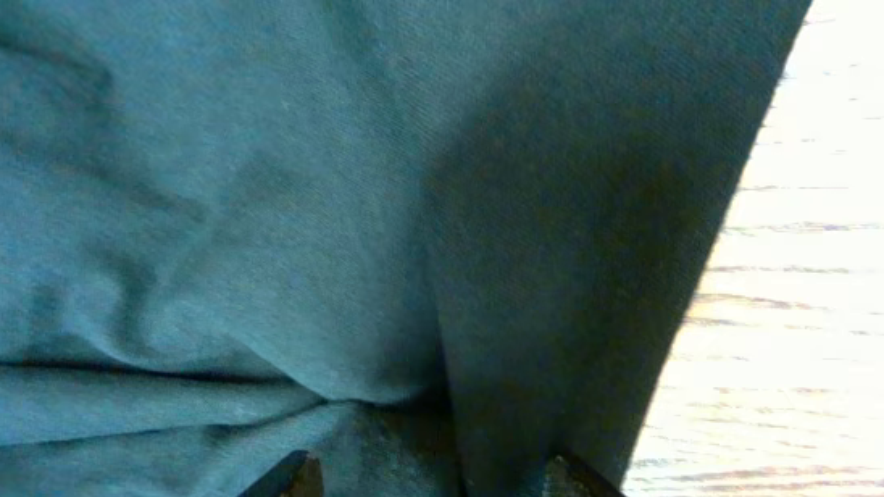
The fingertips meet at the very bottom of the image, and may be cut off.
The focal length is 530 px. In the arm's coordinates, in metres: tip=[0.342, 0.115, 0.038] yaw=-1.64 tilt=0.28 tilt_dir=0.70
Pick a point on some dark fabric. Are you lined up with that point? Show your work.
Dark fabric: pixel (318, 226)
Where the gripper would land: (457, 404)
Gap right in the image ≈ -0.035 m
Gap up in the image ≈ 0.041 m
Image right, in the arm's axes = (cos(yaw), sin(yaw)) = (cos(-1.64), sin(-1.64)) = (-0.069, -0.998)
Image up, in the arm's axes = (-sin(yaw), cos(yaw)) = (0.998, -0.069)
Move = gap right × image right + gap up × image up = -0.035 × (-0.069, -0.998) + 0.041 × (0.998, -0.069) = (0.043, 0.032) m
Target = tip + move = (0.342, 0.115) + (0.043, 0.032) = (0.385, 0.147) m
Length of the move = √(0.043² + 0.032²) = 0.054 m
Lined up (within 0.02 m)? 0.054 ≥ 0.02, so no
